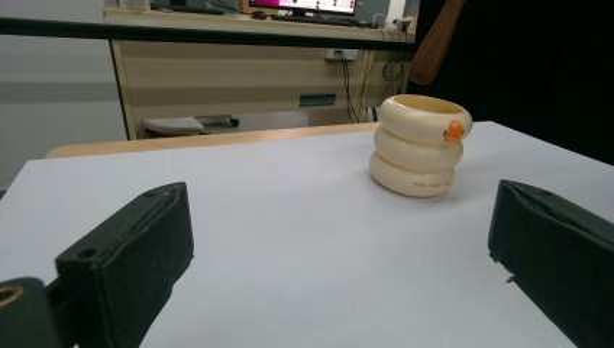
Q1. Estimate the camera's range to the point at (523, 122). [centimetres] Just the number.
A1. 100.9

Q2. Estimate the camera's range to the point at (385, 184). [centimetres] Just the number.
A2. 36.9

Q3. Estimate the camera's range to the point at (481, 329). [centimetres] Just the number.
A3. 21.1

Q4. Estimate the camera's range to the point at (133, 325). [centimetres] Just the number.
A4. 6.4

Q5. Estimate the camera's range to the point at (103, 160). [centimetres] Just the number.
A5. 37.6

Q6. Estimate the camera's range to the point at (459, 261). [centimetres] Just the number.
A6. 27.1

